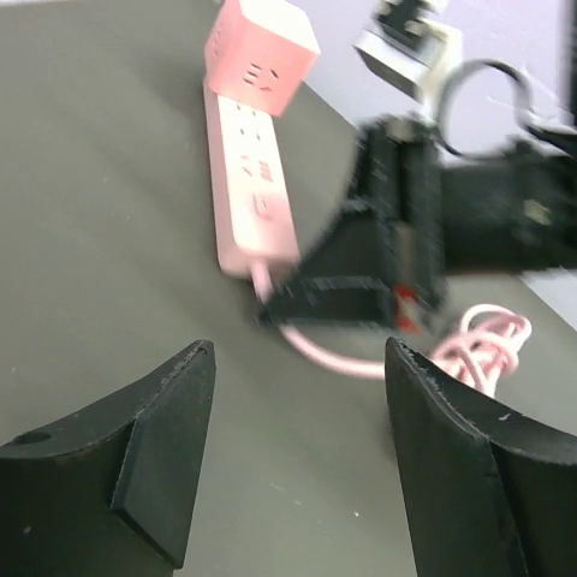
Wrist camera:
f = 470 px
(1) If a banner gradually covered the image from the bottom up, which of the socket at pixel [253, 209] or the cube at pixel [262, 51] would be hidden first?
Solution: The socket
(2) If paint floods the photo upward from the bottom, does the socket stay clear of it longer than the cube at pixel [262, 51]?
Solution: No
